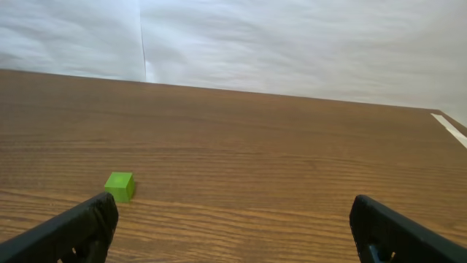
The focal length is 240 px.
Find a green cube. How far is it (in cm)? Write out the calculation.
Pixel: (119, 186)
Edge pixels: (118, 201), (120, 172)
Apparent size = √((120 − 118)² + (201 − 172)²) = 29 px
Real size ≈ 3.6 cm
Depth = focal length × real size ÷ apparent size = 240 × 3.6 ÷ 29 = 29.8 cm
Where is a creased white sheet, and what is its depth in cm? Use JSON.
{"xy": [67, 37], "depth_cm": 57.6}
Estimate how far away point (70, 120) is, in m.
0.452
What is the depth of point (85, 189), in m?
0.318
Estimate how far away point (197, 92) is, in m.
0.609
